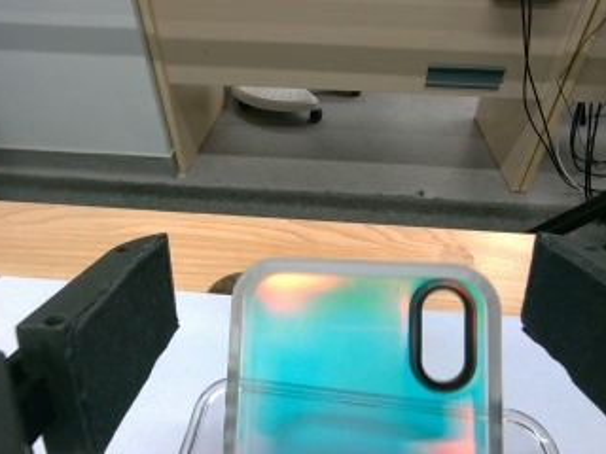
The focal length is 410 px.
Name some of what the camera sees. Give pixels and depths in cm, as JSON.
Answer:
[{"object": "phone case", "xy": [366, 364], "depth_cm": 12.2}, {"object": "wooden strip", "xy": [27, 243], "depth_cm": 31.2}]

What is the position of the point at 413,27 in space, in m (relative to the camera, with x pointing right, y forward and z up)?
(0.298, 1.094, 0.539)

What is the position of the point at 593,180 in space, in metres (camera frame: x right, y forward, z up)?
(1.004, 1.386, 0.161)

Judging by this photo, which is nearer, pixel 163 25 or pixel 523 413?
pixel 523 413

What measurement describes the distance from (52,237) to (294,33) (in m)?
1.01

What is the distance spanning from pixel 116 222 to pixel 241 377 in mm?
260

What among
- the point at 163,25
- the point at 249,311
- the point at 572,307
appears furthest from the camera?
the point at 163,25

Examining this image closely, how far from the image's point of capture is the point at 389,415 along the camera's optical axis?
0.12 meters

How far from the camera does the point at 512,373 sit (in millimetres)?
203

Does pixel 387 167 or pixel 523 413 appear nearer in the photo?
pixel 523 413

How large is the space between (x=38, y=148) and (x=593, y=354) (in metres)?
1.72

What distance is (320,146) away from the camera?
64.63 inches

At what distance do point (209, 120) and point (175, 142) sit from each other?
0.34 metres

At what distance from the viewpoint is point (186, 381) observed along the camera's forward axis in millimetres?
204

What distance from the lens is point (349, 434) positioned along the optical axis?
0.12m

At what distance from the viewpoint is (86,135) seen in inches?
55.12

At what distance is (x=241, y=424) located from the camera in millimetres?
116

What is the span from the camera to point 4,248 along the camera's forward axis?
308 millimetres
